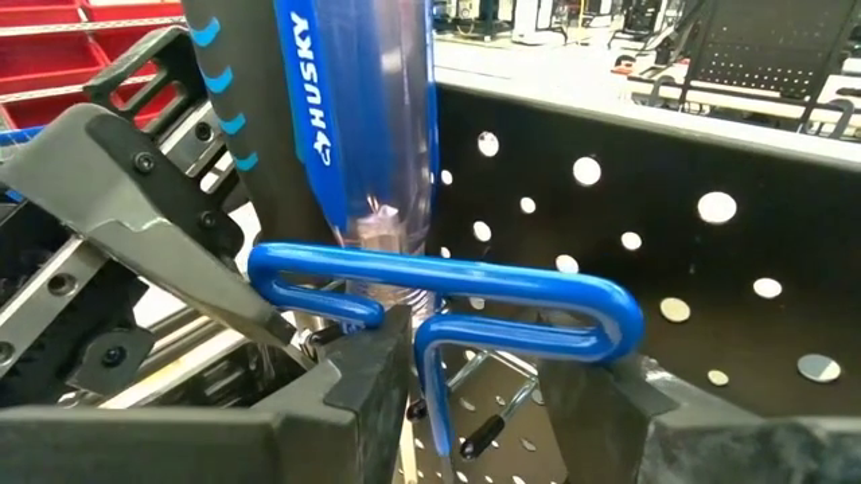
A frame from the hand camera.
how far do I still have to push forward to be even with the black handle at pixel column 221, row 81 -> 29 mm
In the wrist cam, what up/down offset separates the end effector's pointing axis from the black handle at pixel column 221, row 81? -> up 56 mm
Lining up with the blue screwdriver at pixel column 363, row 109 — what's the left/right and up/down move for the gripper? -> left 27 mm and up 49 mm
in gripper frame, up/down to the peg board at pixel column 700, row 256? -> up 14 mm
At what distance from the camera does the peg board at pixel column 700, row 256 appear? -> 110 mm
